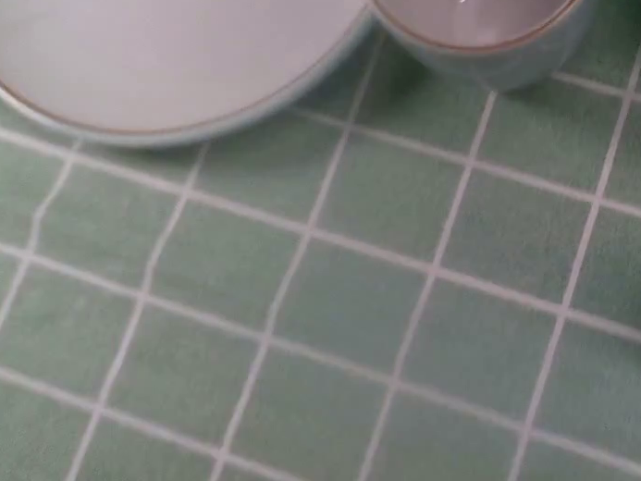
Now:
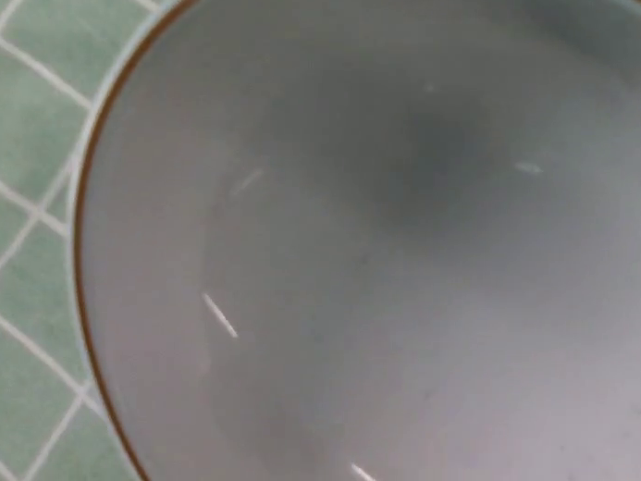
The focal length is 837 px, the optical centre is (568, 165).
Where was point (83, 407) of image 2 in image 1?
out of view
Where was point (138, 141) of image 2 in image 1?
out of view
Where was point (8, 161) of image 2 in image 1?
out of view
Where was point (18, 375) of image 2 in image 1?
out of view
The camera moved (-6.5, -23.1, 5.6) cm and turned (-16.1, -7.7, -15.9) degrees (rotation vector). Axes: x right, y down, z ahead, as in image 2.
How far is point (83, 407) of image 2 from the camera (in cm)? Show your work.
In image 1: out of view, so can't triangulate
Depth ≈ 27.0 cm
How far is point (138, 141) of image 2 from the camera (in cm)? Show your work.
In image 1: out of view, so can't triangulate
Depth ≈ 13.9 cm
